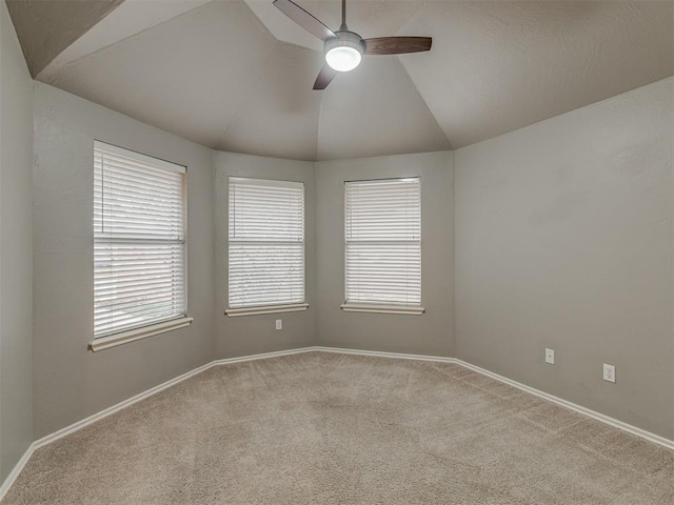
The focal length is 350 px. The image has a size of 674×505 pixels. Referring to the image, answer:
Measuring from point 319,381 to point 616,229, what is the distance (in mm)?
2748

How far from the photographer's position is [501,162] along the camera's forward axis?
11.1ft

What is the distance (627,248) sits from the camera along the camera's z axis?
2.47m

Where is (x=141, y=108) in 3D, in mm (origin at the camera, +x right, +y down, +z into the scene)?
(-1613, -1187, 2871)

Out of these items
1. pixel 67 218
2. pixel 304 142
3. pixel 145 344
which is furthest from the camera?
pixel 304 142

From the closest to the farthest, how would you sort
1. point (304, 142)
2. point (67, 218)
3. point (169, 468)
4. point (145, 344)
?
point (169, 468) < point (67, 218) < point (145, 344) < point (304, 142)

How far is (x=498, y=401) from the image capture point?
2.93 meters

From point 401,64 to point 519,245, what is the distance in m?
1.94

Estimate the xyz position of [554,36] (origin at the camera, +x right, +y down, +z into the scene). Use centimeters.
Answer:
(145, -144, 232)

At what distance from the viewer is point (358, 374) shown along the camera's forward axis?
3568 millimetres

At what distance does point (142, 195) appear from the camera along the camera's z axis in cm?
307

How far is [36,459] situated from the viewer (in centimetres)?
213

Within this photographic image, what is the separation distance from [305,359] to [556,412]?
2.45m

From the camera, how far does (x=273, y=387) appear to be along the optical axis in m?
3.21

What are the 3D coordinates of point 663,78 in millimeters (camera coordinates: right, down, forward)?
(2125, -1133, 2260)

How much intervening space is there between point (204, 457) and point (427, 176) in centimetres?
334

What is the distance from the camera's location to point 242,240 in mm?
3963

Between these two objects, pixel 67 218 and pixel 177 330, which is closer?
pixel 67 218

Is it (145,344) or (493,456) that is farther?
(145,344)

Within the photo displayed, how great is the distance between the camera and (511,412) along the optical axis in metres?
2.73

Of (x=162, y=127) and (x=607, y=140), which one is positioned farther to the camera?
(x=162, y=127)

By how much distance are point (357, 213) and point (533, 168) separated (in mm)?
1890

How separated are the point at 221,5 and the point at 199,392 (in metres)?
3.06
